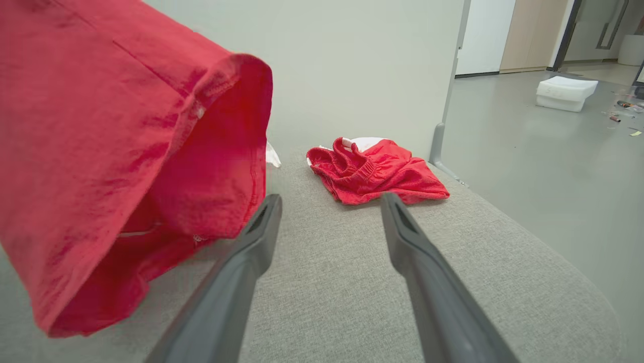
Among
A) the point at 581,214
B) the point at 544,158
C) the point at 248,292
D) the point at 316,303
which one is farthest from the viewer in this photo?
the point at 544,158

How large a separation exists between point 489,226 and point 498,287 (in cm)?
8.8

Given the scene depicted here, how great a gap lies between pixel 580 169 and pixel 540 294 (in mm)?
1562

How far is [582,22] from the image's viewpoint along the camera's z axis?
2.723m

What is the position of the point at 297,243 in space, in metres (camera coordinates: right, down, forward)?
(-0.025, 0.068, 0.264)

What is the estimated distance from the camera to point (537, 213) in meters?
1.021

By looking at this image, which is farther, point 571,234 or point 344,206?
point 571,234

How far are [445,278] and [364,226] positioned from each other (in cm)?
22.3

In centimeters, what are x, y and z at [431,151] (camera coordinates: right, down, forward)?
(45.6, -11.8, 101.5)

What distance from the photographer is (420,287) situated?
0.222 ft

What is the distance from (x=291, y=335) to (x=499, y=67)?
3967 mm

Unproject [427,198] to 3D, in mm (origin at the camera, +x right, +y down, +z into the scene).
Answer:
(137, 23, 316)

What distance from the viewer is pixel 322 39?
69.7cm

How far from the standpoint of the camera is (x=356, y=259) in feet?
0.815

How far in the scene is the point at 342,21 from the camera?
69.1cm

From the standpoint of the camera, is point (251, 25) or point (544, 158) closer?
point (251, 25)

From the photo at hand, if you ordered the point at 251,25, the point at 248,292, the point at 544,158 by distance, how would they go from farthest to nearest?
the point at 544,158 → the point at 251,25 → the point at 248,292

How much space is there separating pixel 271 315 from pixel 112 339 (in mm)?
125

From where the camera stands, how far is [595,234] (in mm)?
884

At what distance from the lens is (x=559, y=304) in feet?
0.640

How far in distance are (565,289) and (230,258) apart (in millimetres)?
285

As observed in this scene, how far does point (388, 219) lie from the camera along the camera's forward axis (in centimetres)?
9.5

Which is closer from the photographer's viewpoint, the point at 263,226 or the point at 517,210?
the point at 263,226
